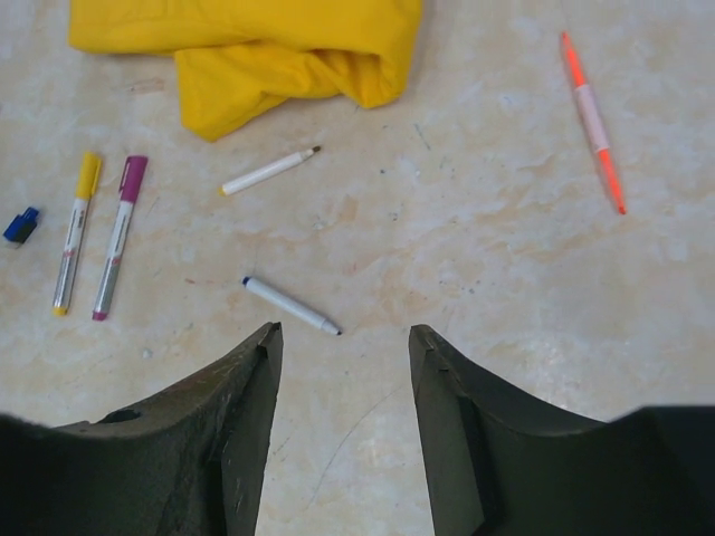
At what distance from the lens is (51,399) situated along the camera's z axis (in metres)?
0.359

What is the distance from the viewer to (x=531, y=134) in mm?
308

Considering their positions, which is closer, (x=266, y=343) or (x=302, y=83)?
(x=266, y=343)

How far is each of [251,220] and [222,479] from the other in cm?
27.9

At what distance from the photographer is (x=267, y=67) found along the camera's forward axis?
324 millimetres

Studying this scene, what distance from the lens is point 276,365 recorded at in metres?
0.142

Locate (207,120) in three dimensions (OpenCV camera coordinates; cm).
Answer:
(-11.4, -11.5, 33.1)

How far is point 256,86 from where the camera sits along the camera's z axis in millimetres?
312

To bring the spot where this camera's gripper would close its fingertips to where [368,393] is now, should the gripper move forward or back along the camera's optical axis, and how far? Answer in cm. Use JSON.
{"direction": "forward", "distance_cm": 15.9}

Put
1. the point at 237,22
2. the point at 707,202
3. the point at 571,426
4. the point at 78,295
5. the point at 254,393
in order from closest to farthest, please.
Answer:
the point at 571,426, the point at 254,393, the point at 707,202, the point at 237,22, the point at 78,295

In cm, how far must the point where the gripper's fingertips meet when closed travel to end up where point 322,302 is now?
17.6

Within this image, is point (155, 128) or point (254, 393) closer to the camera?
point (254, 393)

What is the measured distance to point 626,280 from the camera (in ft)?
0.932

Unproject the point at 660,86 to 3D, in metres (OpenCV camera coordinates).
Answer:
(0.207, -0.126, 0.295)

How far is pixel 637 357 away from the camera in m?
0.277

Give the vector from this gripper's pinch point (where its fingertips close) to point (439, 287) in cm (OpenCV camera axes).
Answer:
(6.1, -0.9, 15.9)

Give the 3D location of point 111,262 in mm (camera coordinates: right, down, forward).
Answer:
(-200, -7, 354)

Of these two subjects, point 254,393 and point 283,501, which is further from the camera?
point 283,501

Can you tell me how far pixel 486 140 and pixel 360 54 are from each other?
11.0 centimetres

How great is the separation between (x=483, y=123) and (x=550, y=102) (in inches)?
1.90

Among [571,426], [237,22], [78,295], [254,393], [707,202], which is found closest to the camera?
[571,426]

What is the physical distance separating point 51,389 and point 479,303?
0.352 m

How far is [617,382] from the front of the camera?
0.910 feet

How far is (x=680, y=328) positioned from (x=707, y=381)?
0.112 feet

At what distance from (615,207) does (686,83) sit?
0.097 metres

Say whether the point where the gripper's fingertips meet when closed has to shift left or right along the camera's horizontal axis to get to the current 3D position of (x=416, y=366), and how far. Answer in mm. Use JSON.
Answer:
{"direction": "right", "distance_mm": 22}

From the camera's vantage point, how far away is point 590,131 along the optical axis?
29.5cm
